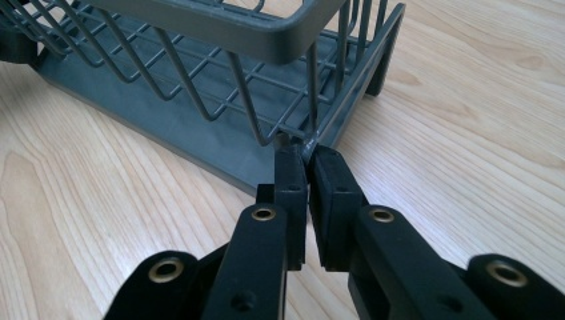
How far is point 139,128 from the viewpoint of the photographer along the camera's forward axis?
0.166 m

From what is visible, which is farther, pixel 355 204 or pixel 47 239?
pixel 47 239

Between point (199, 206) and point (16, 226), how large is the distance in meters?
0.105

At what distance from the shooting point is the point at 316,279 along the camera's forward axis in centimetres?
12.8

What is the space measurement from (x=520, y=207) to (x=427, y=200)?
0.135 feet

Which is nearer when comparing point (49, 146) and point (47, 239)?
point (47, 239)

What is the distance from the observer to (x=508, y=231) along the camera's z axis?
0.425 ft

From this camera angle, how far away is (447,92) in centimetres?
17.3

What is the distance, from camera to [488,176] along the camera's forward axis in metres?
0.144

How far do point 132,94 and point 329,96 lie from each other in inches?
4.74

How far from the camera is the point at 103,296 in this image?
5.30 inches

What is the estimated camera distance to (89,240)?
150 mm

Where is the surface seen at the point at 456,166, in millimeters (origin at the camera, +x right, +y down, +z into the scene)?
(90, 3, 148)

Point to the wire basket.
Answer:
(220, 74)

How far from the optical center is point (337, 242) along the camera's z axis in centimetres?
7.7

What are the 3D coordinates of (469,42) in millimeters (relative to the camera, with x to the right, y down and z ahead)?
(126, -79, 193)

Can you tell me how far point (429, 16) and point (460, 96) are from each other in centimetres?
7.8

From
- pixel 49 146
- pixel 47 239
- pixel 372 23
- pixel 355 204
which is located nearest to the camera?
pixel 355 204
